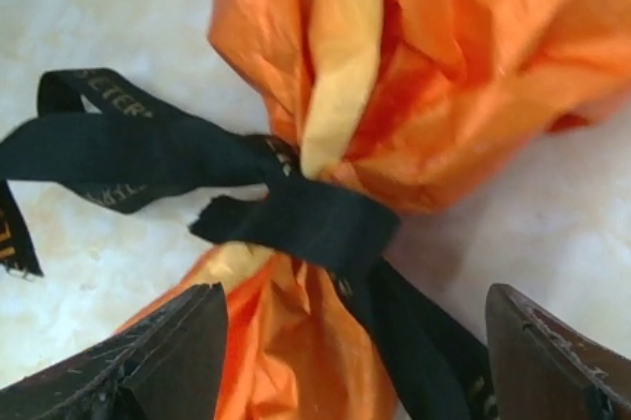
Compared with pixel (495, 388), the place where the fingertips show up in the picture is higher.
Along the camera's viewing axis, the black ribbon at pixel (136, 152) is 22 cm out.
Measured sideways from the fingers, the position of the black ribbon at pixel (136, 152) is 8 cm to the left.
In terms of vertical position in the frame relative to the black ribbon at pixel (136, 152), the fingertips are further down.
